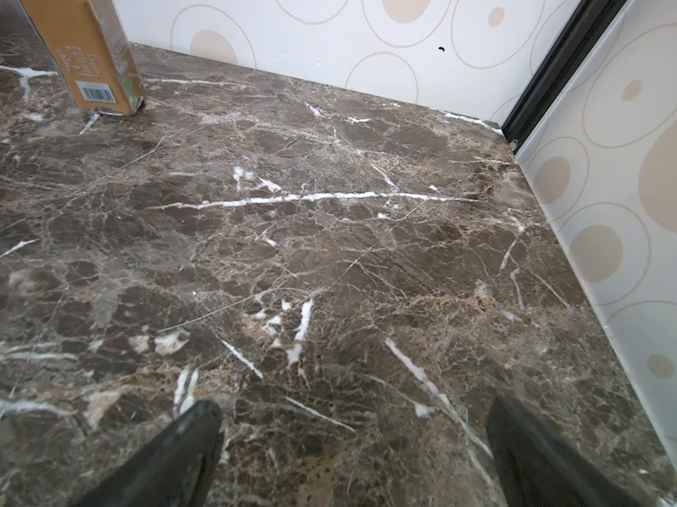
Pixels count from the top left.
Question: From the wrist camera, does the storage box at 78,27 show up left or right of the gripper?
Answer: From what I can see, left.

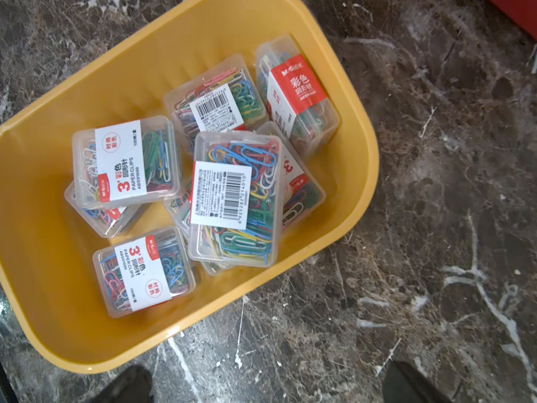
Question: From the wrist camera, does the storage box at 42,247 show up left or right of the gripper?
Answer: From what I can see, left.

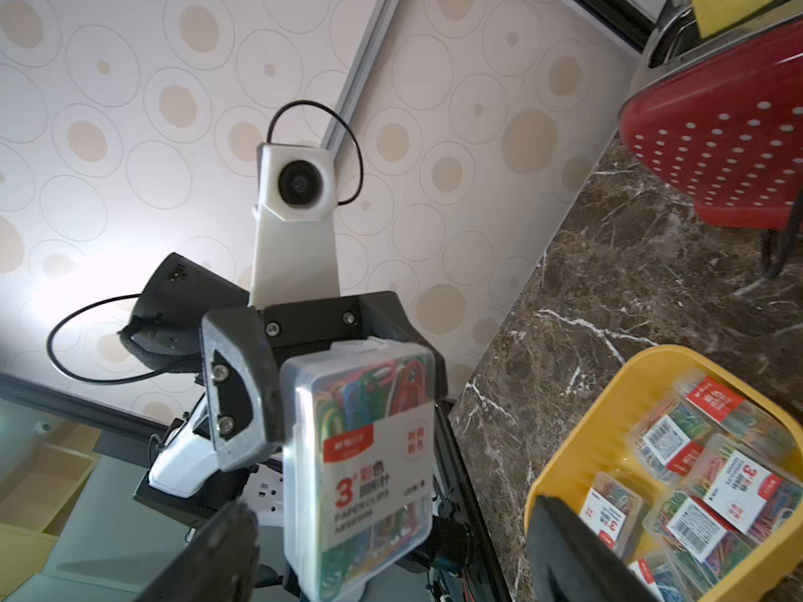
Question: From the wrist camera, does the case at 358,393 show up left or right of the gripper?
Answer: From what I can see, left.

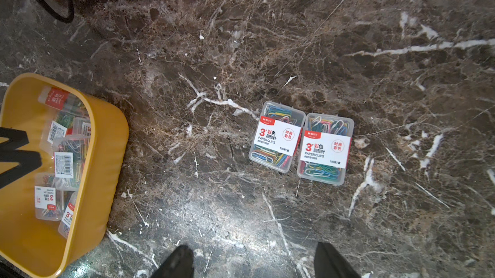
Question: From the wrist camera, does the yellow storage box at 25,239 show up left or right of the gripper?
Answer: From what I can see, left.

